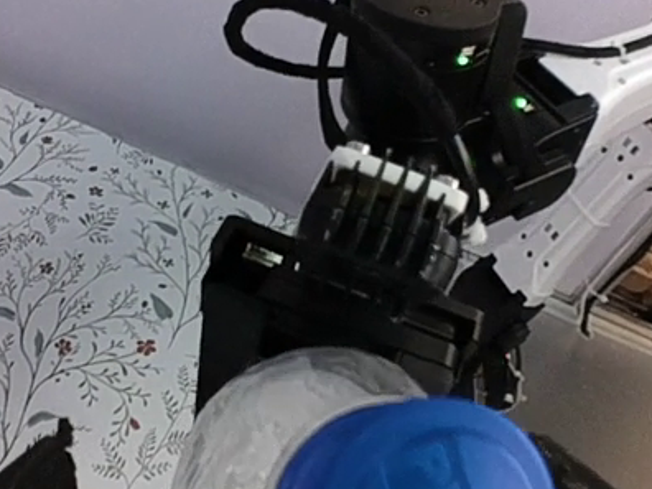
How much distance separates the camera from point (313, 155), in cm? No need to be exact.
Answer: It's about 72 centimetres away.
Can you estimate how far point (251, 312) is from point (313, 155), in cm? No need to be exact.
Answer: Estimated: 56 centimetres.
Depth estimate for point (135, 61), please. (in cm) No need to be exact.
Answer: I'd say 67 centimetres.
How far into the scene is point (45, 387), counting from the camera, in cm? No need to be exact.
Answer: 42 centimetres.
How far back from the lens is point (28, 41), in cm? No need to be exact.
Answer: 67 centimetres from the camera.
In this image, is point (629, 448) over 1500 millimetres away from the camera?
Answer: No.
